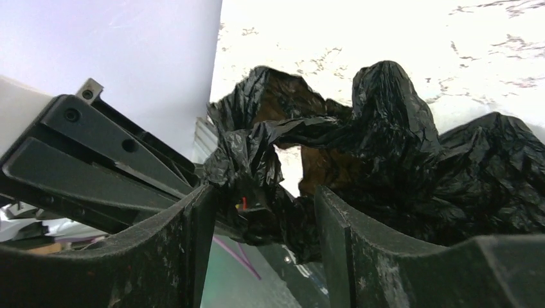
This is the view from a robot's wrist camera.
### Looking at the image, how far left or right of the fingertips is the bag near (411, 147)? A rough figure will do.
9 cm to the right.

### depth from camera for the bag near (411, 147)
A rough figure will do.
17 cm.

